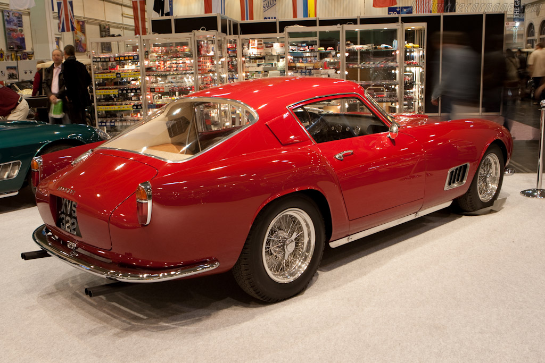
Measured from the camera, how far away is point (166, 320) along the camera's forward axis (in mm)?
2980

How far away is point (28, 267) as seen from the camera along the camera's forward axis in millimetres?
3914

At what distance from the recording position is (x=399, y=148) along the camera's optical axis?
12.3 feet

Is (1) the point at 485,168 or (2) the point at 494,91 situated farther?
(2) the point at 494,91

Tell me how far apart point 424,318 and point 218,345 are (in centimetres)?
123

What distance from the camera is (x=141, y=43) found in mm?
10297

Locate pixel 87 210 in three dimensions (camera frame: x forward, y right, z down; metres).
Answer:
(2.77, -1.05, 0.16)

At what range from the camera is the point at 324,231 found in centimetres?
333

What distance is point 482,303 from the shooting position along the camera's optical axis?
10.1 feet

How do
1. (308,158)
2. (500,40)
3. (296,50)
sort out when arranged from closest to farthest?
(308,158) < (296,50) < (500,40)

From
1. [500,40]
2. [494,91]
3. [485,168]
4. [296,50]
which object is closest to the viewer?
[485,168]

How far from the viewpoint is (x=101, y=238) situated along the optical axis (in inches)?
108

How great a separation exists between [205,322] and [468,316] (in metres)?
1.57

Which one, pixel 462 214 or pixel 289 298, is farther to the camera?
pixel 462 214

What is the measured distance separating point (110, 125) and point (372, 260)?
8580 mm

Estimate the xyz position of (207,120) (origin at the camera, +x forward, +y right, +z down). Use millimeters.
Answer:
(3771, -498, -471)

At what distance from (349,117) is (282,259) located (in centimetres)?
154

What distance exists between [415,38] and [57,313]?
1018cm

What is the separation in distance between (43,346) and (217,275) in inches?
49.4

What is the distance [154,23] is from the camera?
508 inches

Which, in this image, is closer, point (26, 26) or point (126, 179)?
point (126, 179)

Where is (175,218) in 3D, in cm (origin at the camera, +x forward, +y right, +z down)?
(259, -51, 20)

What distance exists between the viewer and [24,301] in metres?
3.32
